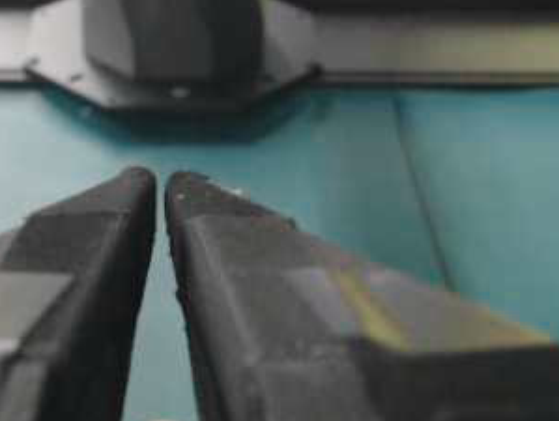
pixel [49, 116] z-depth (cm) ... 76
pixel [436, 58] camera range (cm) ... 86
estimated 3D distance, pixel [358, 219] to pixel [434, 126] (cm) ... 12
pixel [434, 126] camera depth (cm) ... 77
pixel [451, 87] distance from pixel [436, 58] (cm) ... 4
